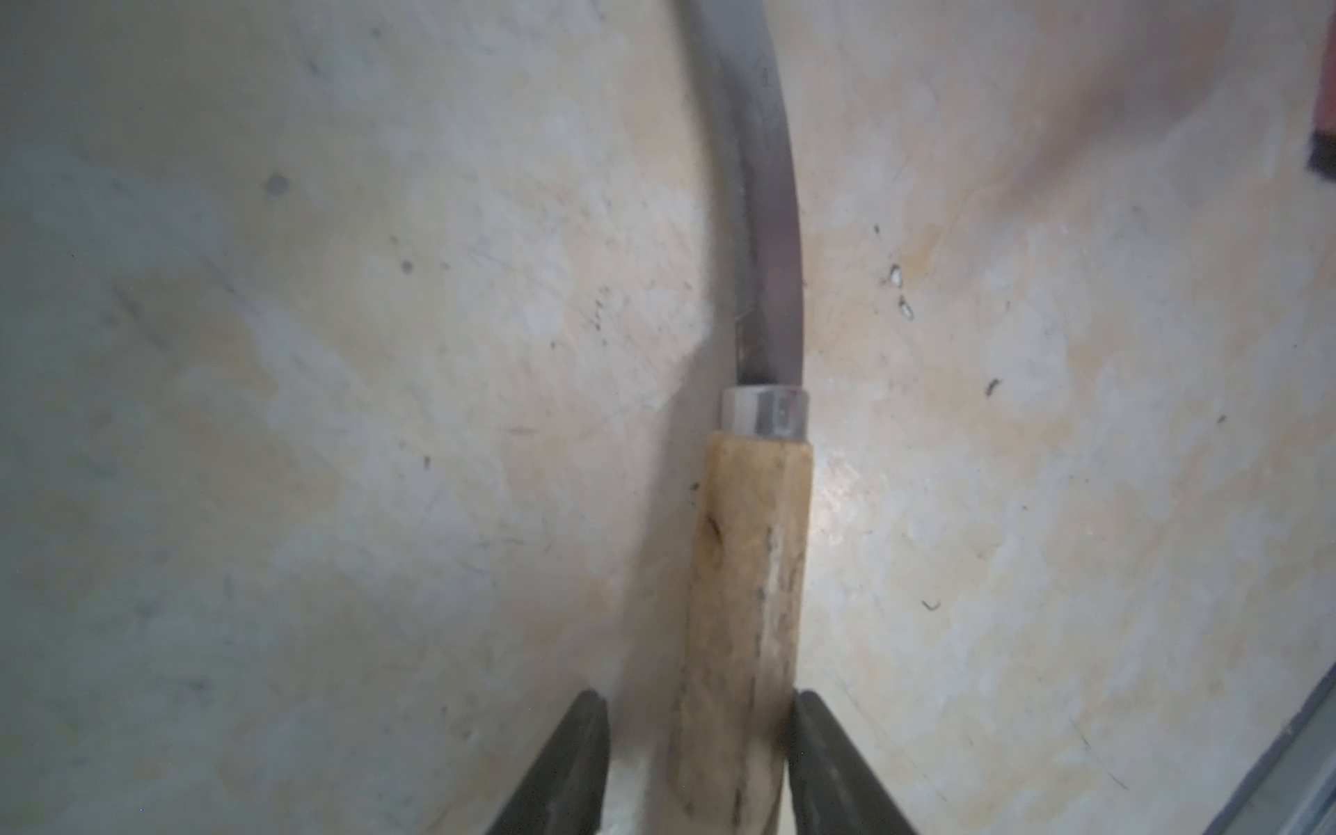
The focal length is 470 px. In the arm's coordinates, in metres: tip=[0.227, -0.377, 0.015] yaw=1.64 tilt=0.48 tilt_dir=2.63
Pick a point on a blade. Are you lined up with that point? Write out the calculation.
Blade: at (749, 120)
Spot straight below the gripper: (684, 706)
Error right in the image ≈ 0.010 m
Error up in the image ≈ 0.104 m
Image right, in the arm's axes = (cos(yaw), sin(yaw)) = (cos(1.64), sin(1.64)) = (-0.069, 0.998)
Image up, in the arm's axes = (-sin(yaw), cos(yaw)) = (-0.998, -0.069)
Move = error right * image right + error up * image up = 0.010 * (-0.069, 0.998) + 0.104 * (-0.998, -0.069) = (-0.104, 0.003) m
Goal = tip + move = (0.227, -0.377) + (-0.104, 0.003) = (0.123, -0.374) m
Distance to move = sqrt((-0.104)^2 + 0.003^2) = 0.104 m
Lined up (within 0.02 m)? 0.104 >= 0.02, so no
